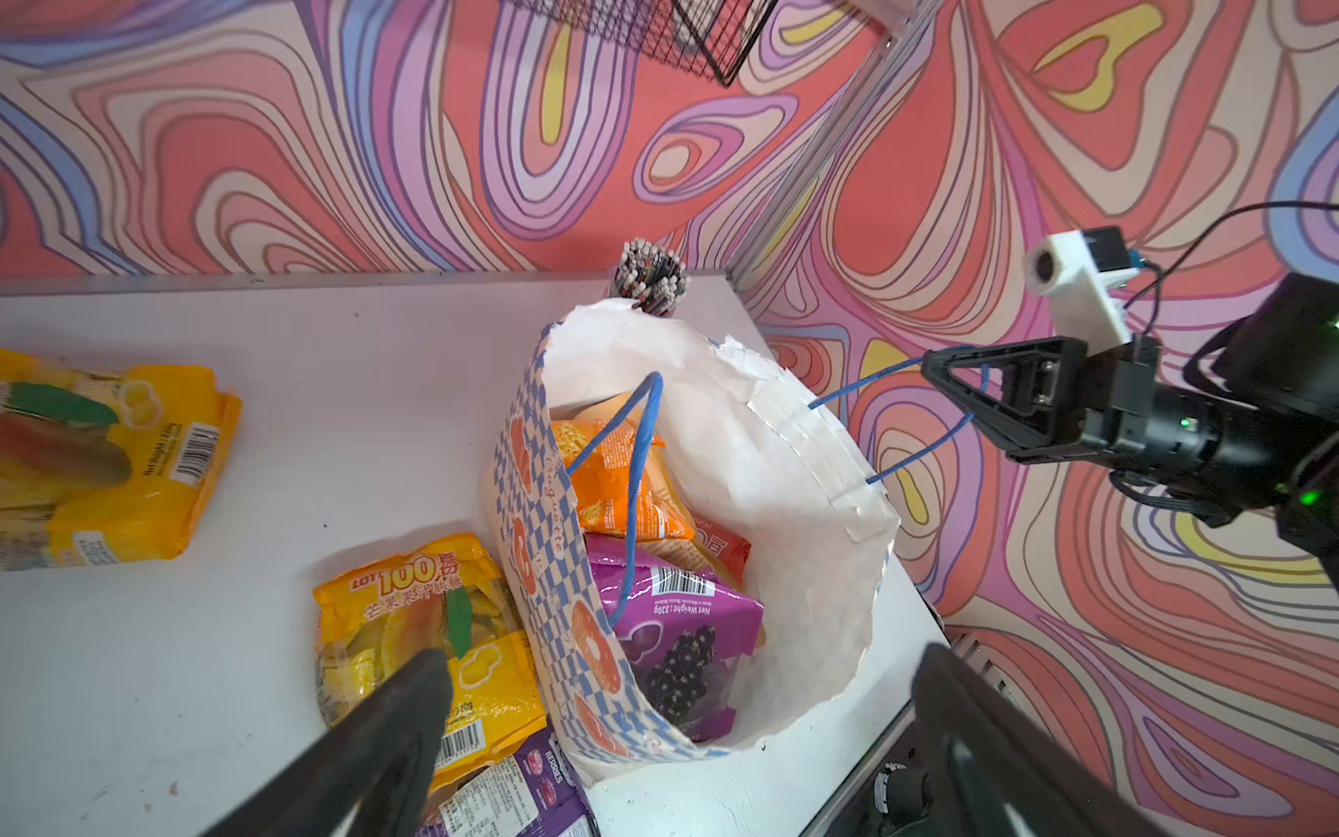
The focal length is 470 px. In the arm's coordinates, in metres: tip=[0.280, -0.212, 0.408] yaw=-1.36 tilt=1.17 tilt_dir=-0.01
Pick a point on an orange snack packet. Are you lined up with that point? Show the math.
Orange snack packet: pixel (602, 478)
Going straight down, the gripper lands at: (439, 764)
Offset right in the image ≈ 0.053 m
Offset up in the image ≈ 0.168 m
Image right, in the arm's axes = (cos(yaw), sin(yaw)) = (cos(-1.36), sin(-1.36)) = (0.209, -0.978)
Image up, in the arm's axes = (-sin(yaw), cos(yaw)) = (0.978, 0.209)
Move = offset right · image right + offset up · image up = 0.053 · (0.209, -0.978) + 0.168 · (0.978, 0.209) = (0.175, -0.017) m
New position = tip + move = (0.280, -0.212) + (0.175, -0.017) = (0.455, -0.229) m
Length of the move = √(0.175² + (-0.017)²) = 0.176 m
Lined up (within 0.02 m)? 0.176 ≥ 0.02, so no
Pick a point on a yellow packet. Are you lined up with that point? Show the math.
Yellow packet: pixel (164, 501)
Going straight down, the gripper lands at: (439, 764)
Offset right in the image ≈ -0.229 m
Offset up in the image ≈ 0.140 m
Image right, in the arm's axes = (cos(yaw), sin(yaw)) = (cos(-1.36), sin(-1.36)) = (0.209, -0.978)
Image up, in the arm's axes = (-sin(yaw), cos(yaw)) = (0.978, 0.209)
Move = offset right · image right + offset up · image up = -0.229 · (0.209, -0.978) + 0.140 · (0.978, 0.209) = (0.089, 0.253) m
New position = tip + move = (0.280, -0.212) + (0.089, 0.253) = (0.369, 0.041) m
Length of the move = √(0.089² + 0.253²) = 0.268 m
Lined up (within 0.02 m)? 0.268 ≥ 0.02, so no
